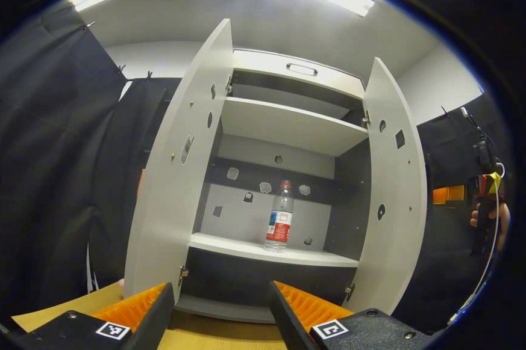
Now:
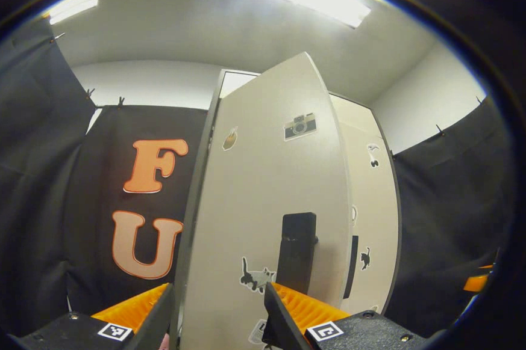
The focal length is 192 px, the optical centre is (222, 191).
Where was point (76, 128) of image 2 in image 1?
[110, 96]
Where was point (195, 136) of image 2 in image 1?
hidden
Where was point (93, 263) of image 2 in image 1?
[118, 207]
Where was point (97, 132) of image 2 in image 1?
[128, 100]
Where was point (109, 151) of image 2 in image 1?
[138, 116]
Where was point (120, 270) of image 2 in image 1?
hidden
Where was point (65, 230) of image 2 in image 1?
[97, 178]
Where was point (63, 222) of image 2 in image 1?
[95, 172]
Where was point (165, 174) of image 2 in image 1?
hidden
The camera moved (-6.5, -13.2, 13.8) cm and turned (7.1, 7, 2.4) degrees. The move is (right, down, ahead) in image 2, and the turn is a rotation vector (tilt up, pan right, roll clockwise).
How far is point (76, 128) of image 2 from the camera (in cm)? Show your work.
Match in image 1: (110, 96)
Lens distortion: too large to triangulate
Depth by eye ≈ 67.6 cm
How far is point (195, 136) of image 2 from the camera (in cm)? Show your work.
Match in image 1: hidden, so can't triangulate
Depth by eye ≈ 86.1 cm
